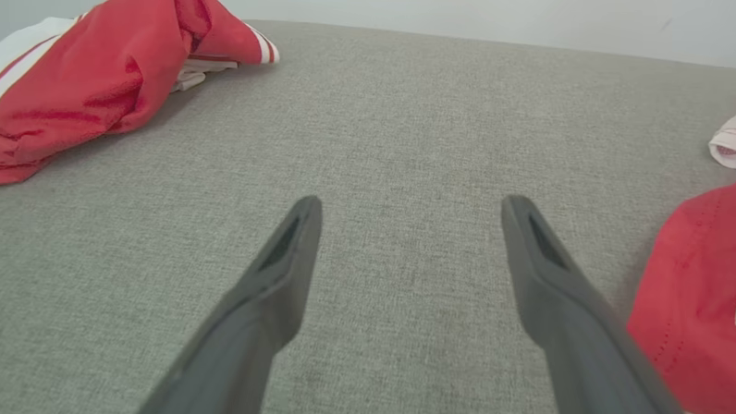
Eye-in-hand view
**Question:** Is the separation between the surface at column 25, row 61 and the camera under 200 mm?
**Answer:** no

**Question:** Which is at less depth: the surface at column 401, row 397 or the surface at column 180, row 244? Tell me briefly.
**Answer:** Closer: the surface at column 401, row 397

**Question:** Which is at a greater distance from the camera, the surface at column 257, row 347 or the surface at column 350, row 136? Answer in a sentence.
**Answer:** The surface at column 350, row 136 is farther.

**Question:** Find the distance between the surface at column 401, row 397 and the surface at column 180, row 244. Tell me briefly.
**Answer:** Straight line: 133 mm.

**Question:** i need the depth for the surface at column 548, row 258
Tell me briefly.
**Answer:** Estimated at 89 mm.

**Question:** Need depth of the surface at column 51, row 96 from the camera. Tell me briefly.
**Answer:** Approximately 275 mm.

